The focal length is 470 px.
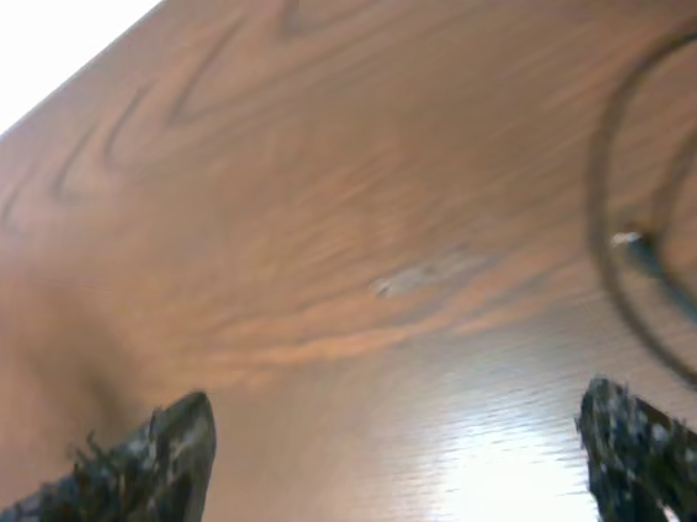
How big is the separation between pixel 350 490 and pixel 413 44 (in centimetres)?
32.7

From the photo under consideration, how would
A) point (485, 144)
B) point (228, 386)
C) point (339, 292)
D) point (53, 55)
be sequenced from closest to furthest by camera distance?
point (485, 144), point (339, 292), point (228, 386), point (53, 55)

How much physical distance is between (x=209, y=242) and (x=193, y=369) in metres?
0.117

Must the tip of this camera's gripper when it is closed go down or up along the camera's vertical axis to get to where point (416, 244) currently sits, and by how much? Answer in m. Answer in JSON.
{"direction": "up", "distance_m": 0.046}

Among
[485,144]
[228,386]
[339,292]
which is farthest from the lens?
[228,386]

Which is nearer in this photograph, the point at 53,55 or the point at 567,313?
the point at 567,313

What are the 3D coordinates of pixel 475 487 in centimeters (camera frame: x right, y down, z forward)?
(8.5, 15.2, 30.8)

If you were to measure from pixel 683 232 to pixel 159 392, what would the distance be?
44.7 centimetres

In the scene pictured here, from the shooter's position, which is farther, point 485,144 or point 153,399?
point 153,399

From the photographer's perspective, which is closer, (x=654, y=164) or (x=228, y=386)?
(x=654, y=164)

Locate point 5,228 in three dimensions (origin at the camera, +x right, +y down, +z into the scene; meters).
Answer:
(-0.404, -0.039, 0.588)

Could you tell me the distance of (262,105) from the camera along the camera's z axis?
0.382 meters

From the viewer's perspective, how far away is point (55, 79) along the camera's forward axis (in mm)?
501

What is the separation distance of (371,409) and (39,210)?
443 millimetres

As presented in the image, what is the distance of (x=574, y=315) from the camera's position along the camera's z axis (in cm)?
27.1

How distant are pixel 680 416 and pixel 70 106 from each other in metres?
0.593

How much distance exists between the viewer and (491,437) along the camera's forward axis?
301 mm

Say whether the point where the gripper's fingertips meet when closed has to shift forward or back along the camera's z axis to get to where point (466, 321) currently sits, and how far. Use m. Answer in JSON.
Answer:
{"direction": "forward", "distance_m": 0.211}

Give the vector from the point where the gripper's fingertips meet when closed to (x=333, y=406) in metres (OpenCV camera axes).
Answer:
(-0.019, 0.077, 0.268)

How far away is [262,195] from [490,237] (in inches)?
7.40

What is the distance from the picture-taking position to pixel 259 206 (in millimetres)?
389

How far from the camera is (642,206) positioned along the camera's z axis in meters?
0.249

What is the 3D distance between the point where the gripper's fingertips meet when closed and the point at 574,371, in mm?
221

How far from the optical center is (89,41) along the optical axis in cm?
46.1

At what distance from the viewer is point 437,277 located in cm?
31.4

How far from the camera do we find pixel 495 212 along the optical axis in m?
0.292

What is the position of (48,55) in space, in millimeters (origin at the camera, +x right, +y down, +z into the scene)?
(-282, -194, 465)
